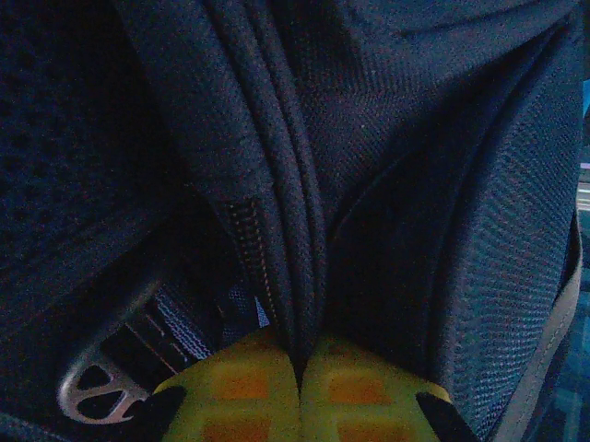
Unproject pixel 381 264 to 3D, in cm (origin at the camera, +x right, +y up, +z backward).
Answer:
(1.9, -1.0, -8.1)

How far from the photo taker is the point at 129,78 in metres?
0.07

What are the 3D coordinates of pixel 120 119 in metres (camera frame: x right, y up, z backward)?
(-0.037, 0.021, -0.075)

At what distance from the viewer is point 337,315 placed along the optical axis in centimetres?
8.9

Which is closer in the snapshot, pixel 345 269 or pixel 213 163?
pixel 213 163

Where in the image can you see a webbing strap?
(176, 326)

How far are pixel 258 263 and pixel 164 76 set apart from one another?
0.04 metres

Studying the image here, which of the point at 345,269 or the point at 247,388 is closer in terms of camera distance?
the point at 247,388

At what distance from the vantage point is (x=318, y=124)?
0.07 m

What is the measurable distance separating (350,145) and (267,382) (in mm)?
49

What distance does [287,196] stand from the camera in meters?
0.07

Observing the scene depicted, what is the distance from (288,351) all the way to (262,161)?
0.134ft

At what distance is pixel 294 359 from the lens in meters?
0.07

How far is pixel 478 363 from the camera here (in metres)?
0.08

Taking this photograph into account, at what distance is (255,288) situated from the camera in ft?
0.24

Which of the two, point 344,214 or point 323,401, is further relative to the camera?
point 344,214

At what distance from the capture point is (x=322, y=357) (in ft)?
0.24

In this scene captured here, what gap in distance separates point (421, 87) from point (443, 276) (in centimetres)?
3.8
